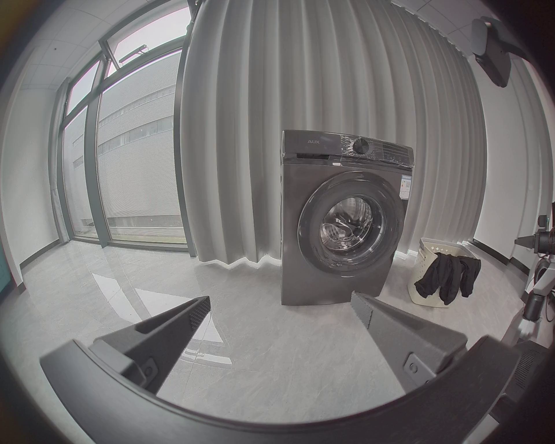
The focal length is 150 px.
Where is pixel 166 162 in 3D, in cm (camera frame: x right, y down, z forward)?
(-96.7, -52.4, 107.3)

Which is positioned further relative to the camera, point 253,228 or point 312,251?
point 253,228

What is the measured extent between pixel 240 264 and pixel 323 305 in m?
0.709

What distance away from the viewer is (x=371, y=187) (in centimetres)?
51.2

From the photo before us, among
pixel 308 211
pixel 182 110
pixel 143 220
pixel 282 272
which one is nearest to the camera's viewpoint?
pixel 308 211

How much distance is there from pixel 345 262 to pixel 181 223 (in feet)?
4.646

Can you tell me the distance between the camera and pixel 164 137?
0.994 meters

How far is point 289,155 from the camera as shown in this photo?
1.681 feet

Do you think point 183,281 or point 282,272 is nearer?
point 282,272

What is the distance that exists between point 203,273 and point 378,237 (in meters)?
1.152

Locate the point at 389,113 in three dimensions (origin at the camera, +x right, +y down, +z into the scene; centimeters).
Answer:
(81.5, -79.0, 77.5)

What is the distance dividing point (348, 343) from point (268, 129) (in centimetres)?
125.9

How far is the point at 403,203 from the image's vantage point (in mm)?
563

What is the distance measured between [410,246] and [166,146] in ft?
7.808

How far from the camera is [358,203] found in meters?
0.601

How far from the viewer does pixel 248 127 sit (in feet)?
2.703

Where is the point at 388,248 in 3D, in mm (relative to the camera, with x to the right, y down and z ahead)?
(507, 119, 578)

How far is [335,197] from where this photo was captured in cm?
53.5

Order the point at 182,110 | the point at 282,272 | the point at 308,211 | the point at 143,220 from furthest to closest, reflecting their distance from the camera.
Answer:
the point at 143,220, the point at 182,110, the point at 282,272, the point at 308,211

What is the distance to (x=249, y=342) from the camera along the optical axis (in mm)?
558

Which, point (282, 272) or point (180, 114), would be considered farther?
point (180, 114)

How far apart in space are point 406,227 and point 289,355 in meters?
1.360

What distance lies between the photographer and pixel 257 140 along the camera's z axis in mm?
894
